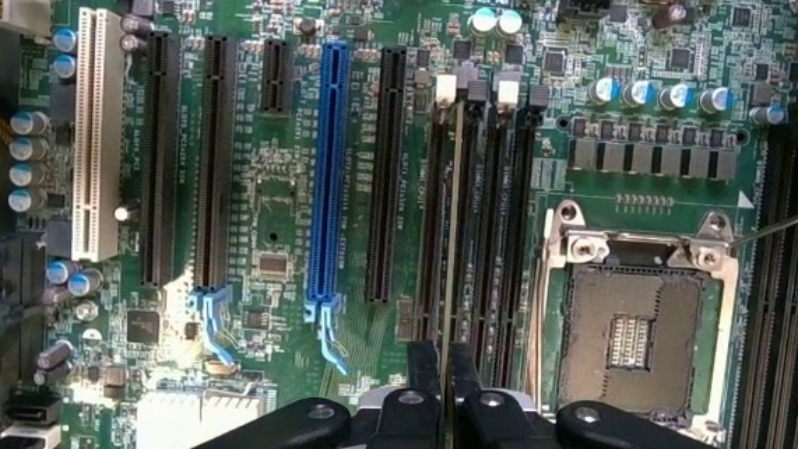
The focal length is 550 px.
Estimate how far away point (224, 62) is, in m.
0.19
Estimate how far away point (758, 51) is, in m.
0.20
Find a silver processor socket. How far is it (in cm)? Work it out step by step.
Position in the image: (640, 323)
Endpoints: (539, 296), (732, 318)
Apparent size = sqrt((732 - 539)**2 + (318 - 296)**2) = 194 px
Real size ~ 7.4 cm
Distance from the camera = focal length * real size / apparent size = 550 * 7.4 / 194 = 21.0 cm
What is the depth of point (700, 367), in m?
0.21
